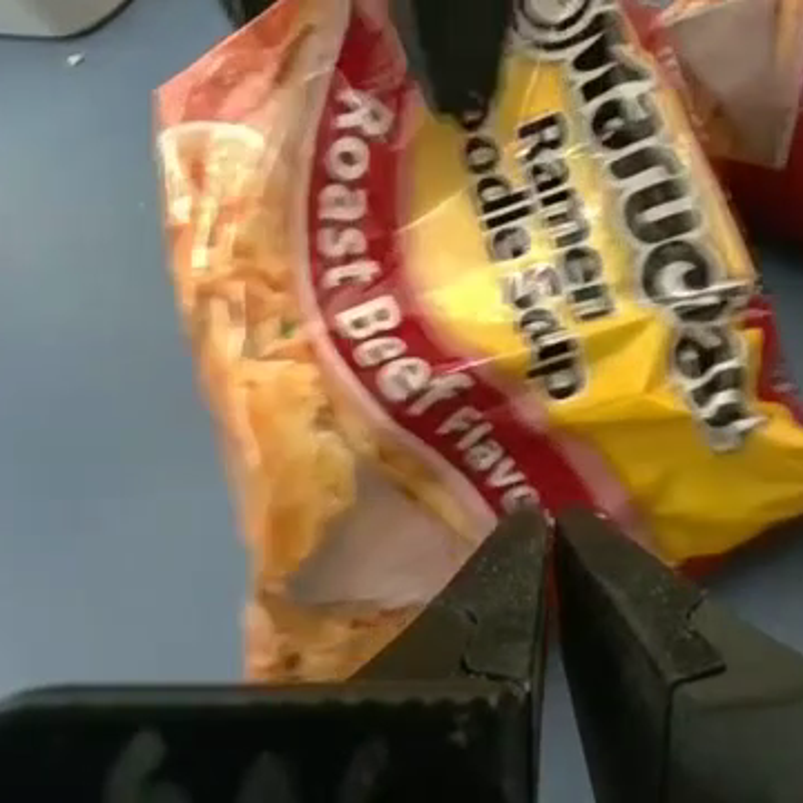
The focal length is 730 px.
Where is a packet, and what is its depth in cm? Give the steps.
Location: (473, 311)
Edges: (200, 373), (729, 210)
Size in the image = √((729 − 200)² + (373 − 210)²) = 554 px
True size ≈ 8.8 cm
Distance = focal length × true size / size in the image = 730 × 8.8 / 554 = 11.6 cm
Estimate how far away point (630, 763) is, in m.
0.069
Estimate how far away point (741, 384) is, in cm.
10.6
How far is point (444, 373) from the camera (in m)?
0.108
